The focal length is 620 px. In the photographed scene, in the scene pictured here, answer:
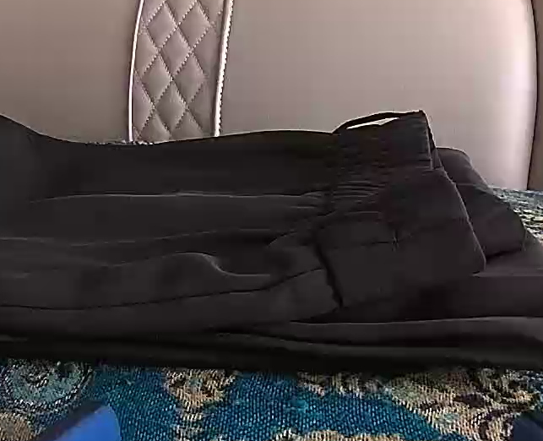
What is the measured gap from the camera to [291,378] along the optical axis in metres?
0.177

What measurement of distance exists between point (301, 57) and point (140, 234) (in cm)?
35.6

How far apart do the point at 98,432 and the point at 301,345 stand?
0.075m

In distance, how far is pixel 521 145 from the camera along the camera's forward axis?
0.557m

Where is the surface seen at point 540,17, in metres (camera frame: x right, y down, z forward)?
(0.264, -0.207, 0.566)

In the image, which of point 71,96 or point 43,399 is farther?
point 71,96

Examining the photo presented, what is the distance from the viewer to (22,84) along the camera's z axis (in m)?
0.586

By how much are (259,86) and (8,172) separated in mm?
272

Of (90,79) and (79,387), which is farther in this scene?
(90,79)

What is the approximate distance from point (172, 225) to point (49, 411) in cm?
9.6

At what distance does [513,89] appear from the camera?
55.0 cm

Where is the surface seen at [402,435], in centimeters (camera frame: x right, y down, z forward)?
(3.4, 5.6, 15.6)

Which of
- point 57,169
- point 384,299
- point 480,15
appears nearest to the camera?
point 384,299

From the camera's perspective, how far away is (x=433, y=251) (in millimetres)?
179

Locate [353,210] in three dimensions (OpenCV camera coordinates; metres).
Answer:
(0.025, -0.003, 0.194)

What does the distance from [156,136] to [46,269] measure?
39.8 cm

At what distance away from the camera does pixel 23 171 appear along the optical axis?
34.4cm

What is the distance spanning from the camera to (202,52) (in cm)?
55.6

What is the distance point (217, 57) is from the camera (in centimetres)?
55.5

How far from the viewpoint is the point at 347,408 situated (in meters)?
0.165

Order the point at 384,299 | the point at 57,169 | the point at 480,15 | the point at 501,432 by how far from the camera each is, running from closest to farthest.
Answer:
the point at 501,432 < the point at 384,299 < the point at 57,169 < the point at 480,15

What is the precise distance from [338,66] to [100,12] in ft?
0.771

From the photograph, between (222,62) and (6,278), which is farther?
(222,62)
